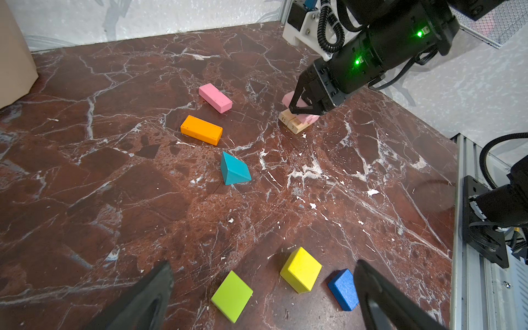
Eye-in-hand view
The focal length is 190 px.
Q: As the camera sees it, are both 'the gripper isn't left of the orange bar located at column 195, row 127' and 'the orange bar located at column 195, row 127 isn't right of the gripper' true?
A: yes
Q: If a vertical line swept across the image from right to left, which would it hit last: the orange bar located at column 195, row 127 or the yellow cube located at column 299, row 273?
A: the orange bar
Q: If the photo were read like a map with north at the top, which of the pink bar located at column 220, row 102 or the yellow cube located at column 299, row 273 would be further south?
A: the yellow cube
